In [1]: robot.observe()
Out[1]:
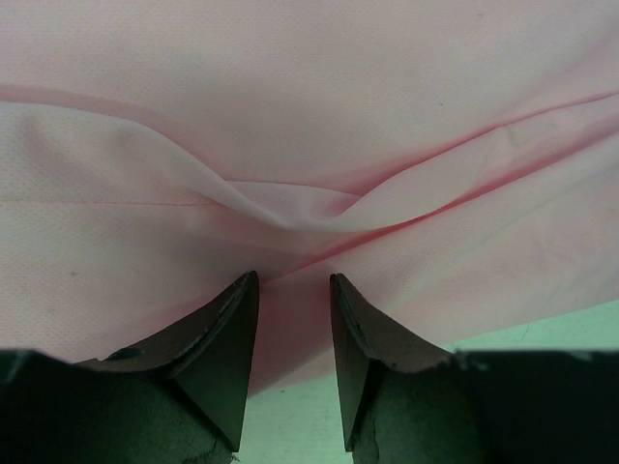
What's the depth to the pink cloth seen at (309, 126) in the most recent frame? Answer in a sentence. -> The pink cloth seen at (309, 126) in the most recent frame has a depth from the camera of 15.0 cm.
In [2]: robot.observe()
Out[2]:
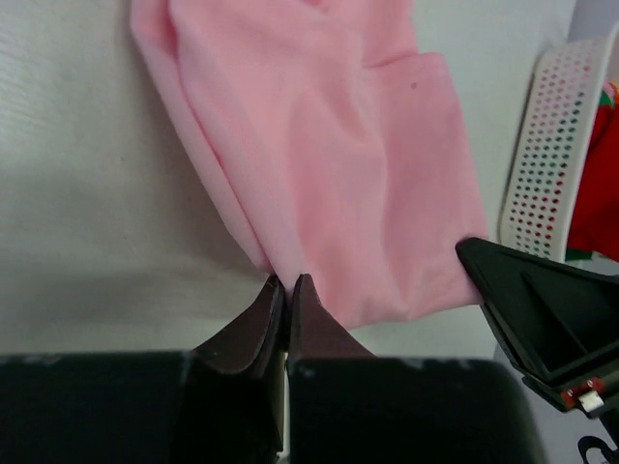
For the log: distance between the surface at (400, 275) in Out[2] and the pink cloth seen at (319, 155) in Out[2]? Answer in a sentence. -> The distance separating the surface at (400, 275) in Out[2] and the pink cloth seen at (319, 155) in Out[2] is roughly 8.1 cm.
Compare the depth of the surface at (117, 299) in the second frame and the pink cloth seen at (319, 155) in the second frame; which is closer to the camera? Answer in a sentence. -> Between the surface at (117, 299) in the second frame and the pink cloth seen at (319, 155) in the second frame, the one that comes first in depth is the surface at (117, 299) in the second frame.
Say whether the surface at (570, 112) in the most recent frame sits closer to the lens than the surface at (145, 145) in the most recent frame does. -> No.
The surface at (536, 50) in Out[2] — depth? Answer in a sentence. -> The surface at (536, 50) in Out[2] lies at roughly 53.5 cm from the camera.
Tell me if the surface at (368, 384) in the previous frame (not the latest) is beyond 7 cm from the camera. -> No.
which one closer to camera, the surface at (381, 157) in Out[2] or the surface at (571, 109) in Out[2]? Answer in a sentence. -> Between the surface at (381, 157) in Out[2] and the surface at (571, 109) in Out[2], the lens is nearest to the surface at (381, 157) in Out[2].
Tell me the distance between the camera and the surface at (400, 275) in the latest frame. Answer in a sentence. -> Seen from the camera, the surface at (400, 275) in the latest frame lies at a depth of 21.6 cm.
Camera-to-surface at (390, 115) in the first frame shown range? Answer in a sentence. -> Looking through the camera, the surface at (390, 115) in the first frame shown is about 15.8 cm away.
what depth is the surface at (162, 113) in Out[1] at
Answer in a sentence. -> The distance between the lens and the surface at (162, 113) in Out[1] is 13.4 cm.
